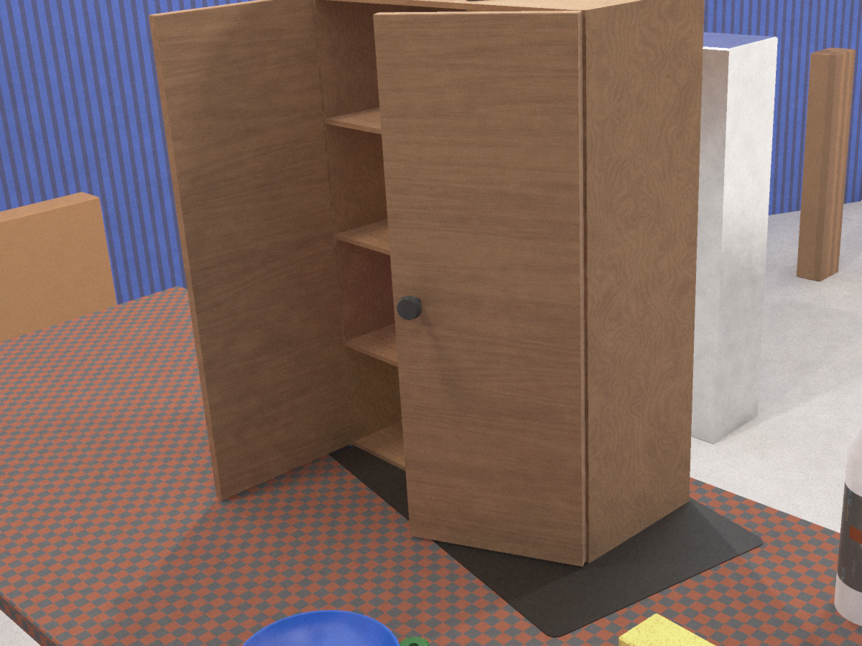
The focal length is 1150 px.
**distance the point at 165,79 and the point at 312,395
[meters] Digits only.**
0.48

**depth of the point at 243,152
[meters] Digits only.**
1.41

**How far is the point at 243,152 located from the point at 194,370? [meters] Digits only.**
0.62

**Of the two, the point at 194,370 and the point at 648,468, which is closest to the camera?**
point at 648,468

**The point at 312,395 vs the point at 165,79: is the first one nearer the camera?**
no

